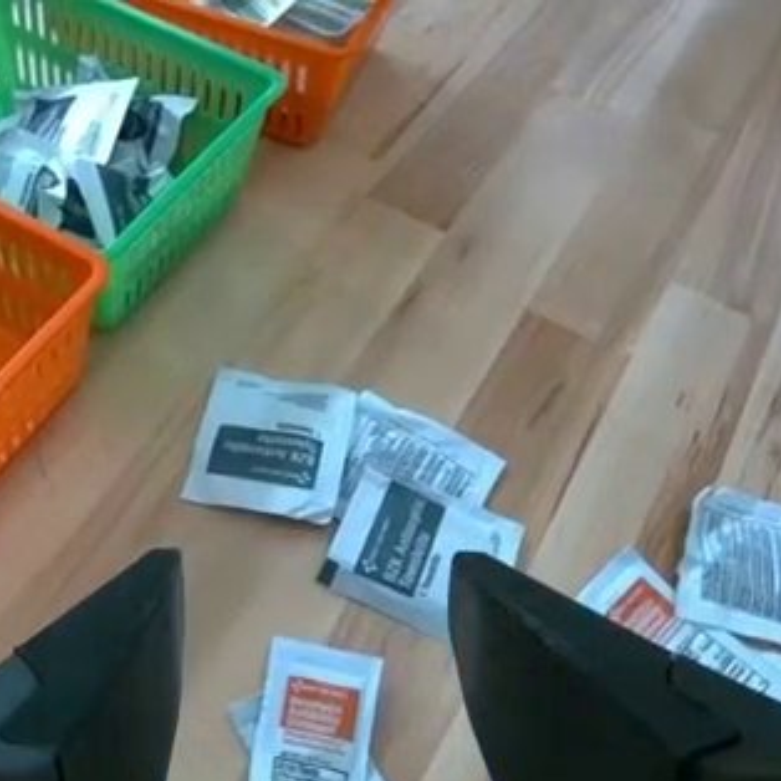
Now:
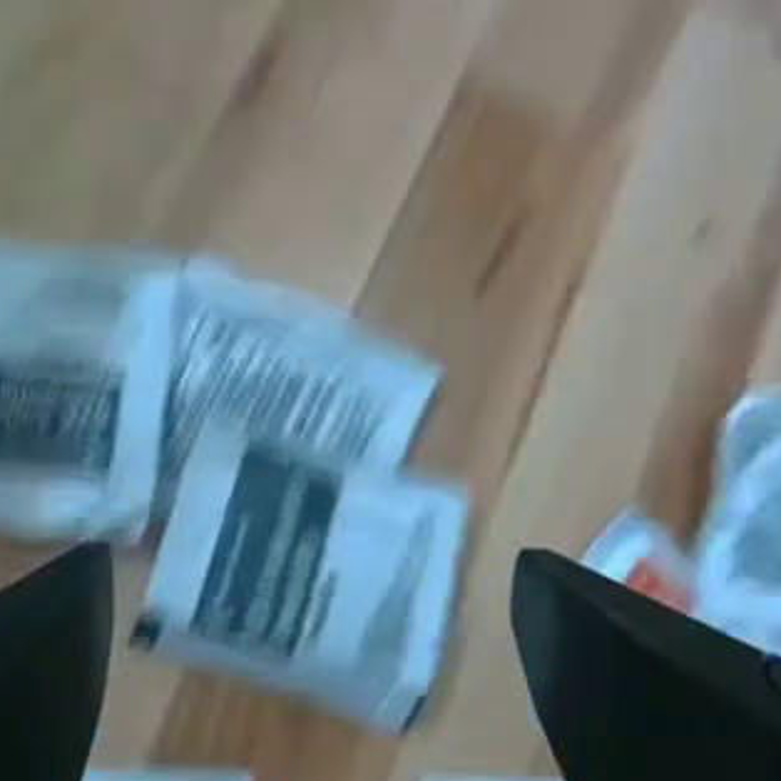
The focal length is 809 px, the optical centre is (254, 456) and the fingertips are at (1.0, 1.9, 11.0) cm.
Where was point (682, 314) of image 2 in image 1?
[667, 445]
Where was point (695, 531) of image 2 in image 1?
[675, 567]
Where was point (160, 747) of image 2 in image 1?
[333, 637]
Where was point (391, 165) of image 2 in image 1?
[480, 355]
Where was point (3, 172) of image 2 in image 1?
[266, 342]
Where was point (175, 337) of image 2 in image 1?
[353, 426]
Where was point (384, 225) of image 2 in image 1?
[474, 385]
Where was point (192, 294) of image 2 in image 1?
[363, 408]
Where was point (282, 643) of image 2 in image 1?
[407, 587]
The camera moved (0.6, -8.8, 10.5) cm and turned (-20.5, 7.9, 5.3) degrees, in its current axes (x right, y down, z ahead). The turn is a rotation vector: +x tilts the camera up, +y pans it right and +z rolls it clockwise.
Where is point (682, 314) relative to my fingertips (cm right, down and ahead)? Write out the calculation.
Same point in image 1: (667, 445)
Lens distortion: small
Corrected for the turn = (667, 445) rotated by (20.5, -7.9, -5.3) degrees = (544, 116)
Shift in y = 116 - 314 = -198 px
Pixels from centre = 116 - 456 = -340 px
Depth = (focal length × move down - pixels from centre × move ahead) / shift = (809 × (-8.8) - (-340) × 10.5) / (-198) = (-7119.2 - (-3570)) / (-198) = -3549.2 / (-198) = 17.9 cm
Right of the camera = (x - centre x) × depth / focal length = (682 - 254) × 17.9 / 809 = 9.5 cm
Down from the camera = (y - centre y) × depth / focal length = (314 - 456) × 17.9 / 809 = -3.1 cm
Offset = (right, down, depth) - fingertips = (9.5, -3.1, 17.9) - (1.0, 1.9, 11.0) = (8.5, -5.0, 6.9) cm
Between the fingers? no
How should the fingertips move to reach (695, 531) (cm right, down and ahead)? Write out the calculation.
Same point in image 1: (675, 567)
Lens distortion: small
Corrected for the turn = (675, 567) rotated by (20.5, -7.9, -5.3) degrees = (544, 242)
Shift in y = 242 - 531 = -289 px
Pixels from centre = 242 - 456 = -214 px
Depth = (focal length × move down - pixels from centre × move ahead) / shift = (809 × (-8.8) - (-214) × 10.5) / (-289) = (-7119.2 - (-2247)) / (-289) = -4872.2 / (-289) = 16.9 cm
Right of the camera = (x - centre x) × depth / focal length = (695 - 254) × 16.9 / 809 = 9.2 cm
Down from the camera = (y - centre y) × depth / focal length = (531 - 456) × 16.9 / 809 = 1.6 cm
Offset = (right, down, depth) - fingertips = (9.2, 1.6, 16.9) - (1.0, 1.9, 11.0) = (8.2, -0.3, 5.9) cm
Between the fingers? no
